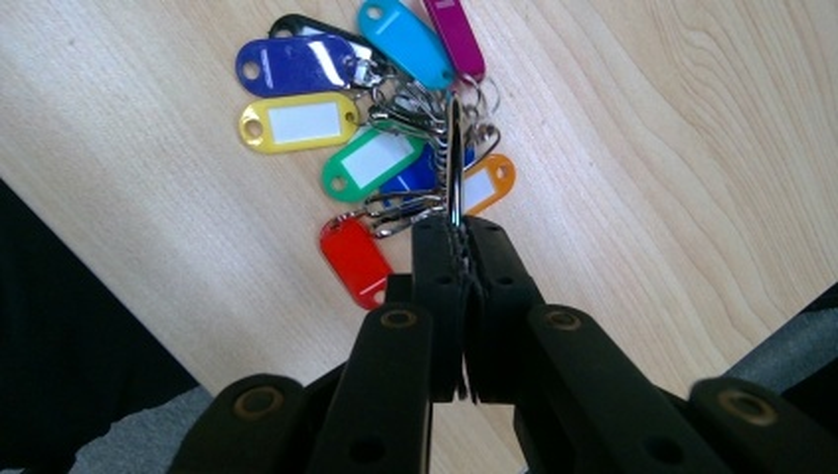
the blue tag at (297, 64)–the red tag at (352, 255) distance	3.2 inches
the blue tag at (297, 64) measured length	1.8 inches
width of the blue tag at (297, 64)	0.8 inches
